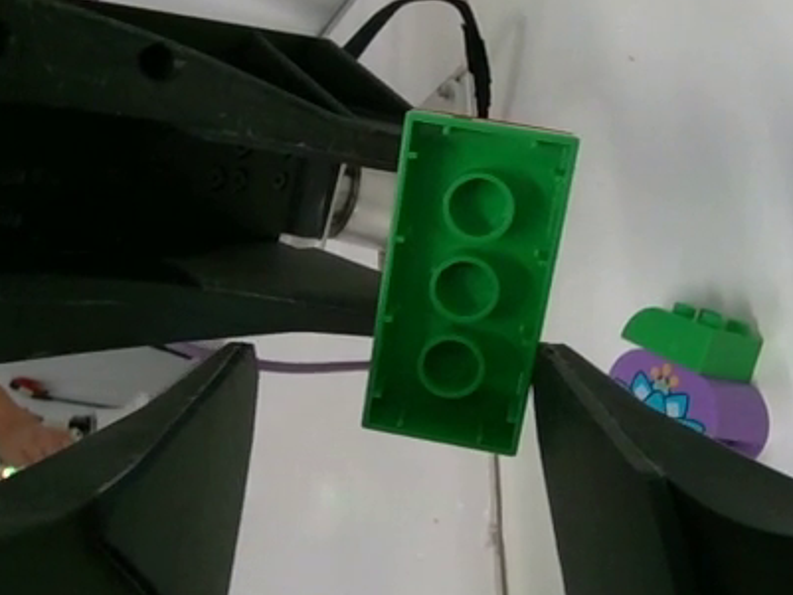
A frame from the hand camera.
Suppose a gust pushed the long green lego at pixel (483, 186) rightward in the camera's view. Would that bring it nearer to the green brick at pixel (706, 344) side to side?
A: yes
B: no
A
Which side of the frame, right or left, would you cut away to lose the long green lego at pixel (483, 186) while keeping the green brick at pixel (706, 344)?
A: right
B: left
B
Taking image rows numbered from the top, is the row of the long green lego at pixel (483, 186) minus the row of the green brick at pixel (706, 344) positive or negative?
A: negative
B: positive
A
